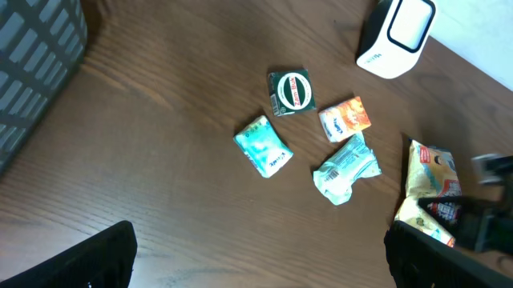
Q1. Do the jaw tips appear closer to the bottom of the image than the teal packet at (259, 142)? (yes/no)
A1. Yes.

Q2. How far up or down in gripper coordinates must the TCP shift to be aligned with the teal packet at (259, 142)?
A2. 3.2in down.

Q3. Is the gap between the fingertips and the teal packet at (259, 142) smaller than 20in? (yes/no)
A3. Yes.

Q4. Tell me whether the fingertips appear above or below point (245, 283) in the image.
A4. Above.

